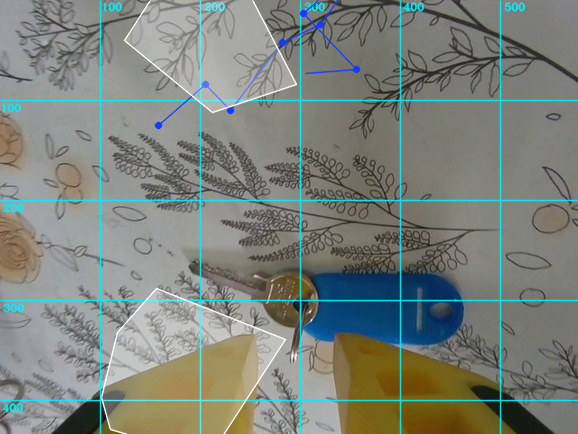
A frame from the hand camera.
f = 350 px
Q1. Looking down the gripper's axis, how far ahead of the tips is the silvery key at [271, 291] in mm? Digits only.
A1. 19

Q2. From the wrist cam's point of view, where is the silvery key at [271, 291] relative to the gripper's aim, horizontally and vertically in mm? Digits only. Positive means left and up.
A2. (7, 5)

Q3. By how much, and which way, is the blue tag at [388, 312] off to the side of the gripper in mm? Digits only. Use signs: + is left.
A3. -27

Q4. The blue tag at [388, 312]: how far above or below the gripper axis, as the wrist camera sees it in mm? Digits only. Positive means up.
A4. 3

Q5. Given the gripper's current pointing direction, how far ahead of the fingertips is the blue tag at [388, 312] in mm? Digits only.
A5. 12

